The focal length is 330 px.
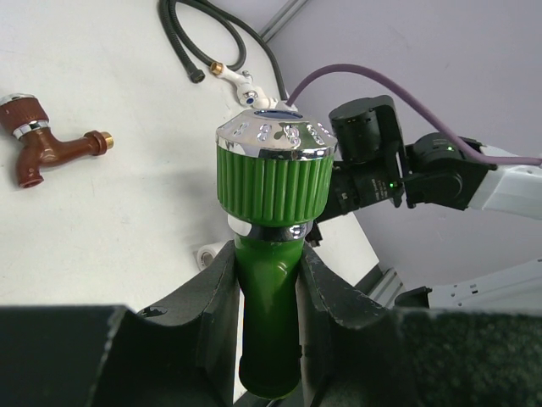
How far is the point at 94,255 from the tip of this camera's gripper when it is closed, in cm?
24.4

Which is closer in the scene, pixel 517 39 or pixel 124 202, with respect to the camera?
pixel 124 202

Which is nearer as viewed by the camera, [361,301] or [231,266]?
[361,301]

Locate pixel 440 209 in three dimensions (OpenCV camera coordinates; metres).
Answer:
(0.387, 0.001, 0.763)

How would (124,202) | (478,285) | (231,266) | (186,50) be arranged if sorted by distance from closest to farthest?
1. (231,266)
2. (124,202)
3. (478,285)
4. (186,50)

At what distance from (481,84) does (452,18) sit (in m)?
0.152

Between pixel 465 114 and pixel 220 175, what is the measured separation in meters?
0.761

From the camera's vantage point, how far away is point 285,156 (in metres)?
0.094

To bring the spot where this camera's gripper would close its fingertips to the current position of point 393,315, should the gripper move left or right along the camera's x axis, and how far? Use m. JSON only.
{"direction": "right", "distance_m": 0.016}

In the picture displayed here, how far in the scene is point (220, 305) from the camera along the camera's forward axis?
79 mm

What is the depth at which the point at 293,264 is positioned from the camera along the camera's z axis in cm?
11.6

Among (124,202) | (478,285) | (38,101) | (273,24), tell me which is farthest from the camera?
(273,24)

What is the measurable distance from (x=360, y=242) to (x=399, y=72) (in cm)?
40.4

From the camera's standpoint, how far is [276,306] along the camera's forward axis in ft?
0.373

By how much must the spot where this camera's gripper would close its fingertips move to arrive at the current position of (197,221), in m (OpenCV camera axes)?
(-0.097, 0.000, 0.288)

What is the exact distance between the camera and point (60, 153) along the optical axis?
32.1 cm

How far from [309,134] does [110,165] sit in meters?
0.343

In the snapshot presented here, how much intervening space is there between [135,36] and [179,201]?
29.0 cm

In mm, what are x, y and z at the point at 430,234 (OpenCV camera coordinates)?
(374, 61, 785)

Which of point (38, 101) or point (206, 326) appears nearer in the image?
point (206, 326)

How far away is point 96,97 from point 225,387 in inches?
16.72

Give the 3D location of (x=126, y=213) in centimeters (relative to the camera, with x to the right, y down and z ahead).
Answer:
(-16.2, 0.5, 36.6)

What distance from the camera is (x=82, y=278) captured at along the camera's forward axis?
30.3 cm

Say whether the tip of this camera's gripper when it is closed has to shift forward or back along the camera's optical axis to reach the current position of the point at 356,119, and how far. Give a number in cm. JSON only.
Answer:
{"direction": "forward", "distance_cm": 18.3}

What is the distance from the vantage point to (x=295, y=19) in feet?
2.878

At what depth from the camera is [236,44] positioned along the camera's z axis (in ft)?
2.546

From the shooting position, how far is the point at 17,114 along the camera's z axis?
0.297m
